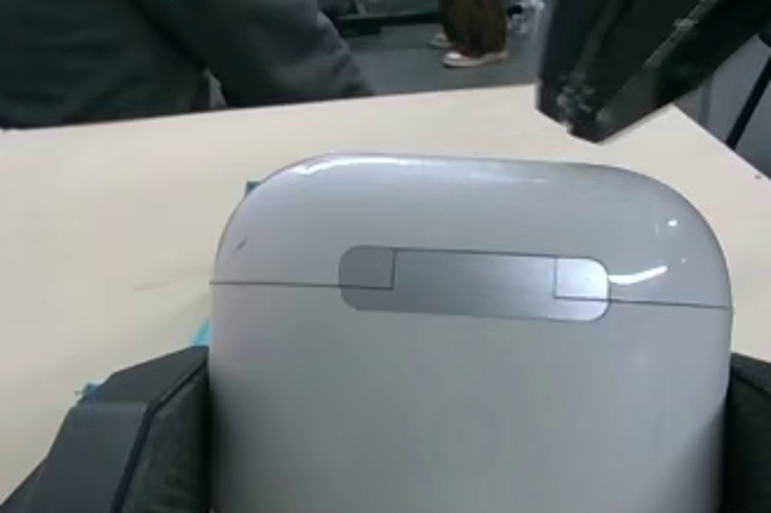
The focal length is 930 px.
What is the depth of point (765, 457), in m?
0.087
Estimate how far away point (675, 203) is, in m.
0.090
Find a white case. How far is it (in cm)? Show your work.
Pixel: (471, 377)
Opposite edges: (210, 367), (724, 393)
Span in pixels = √((724 - 210)² + (393 - 367)²) = 515 px
Real span ≈ 5.0 cm
Distance from the camera = focal length · real span / span in pixels = 930 · 5.0 / 515 = 9.0 cm
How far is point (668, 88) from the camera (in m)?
0.112
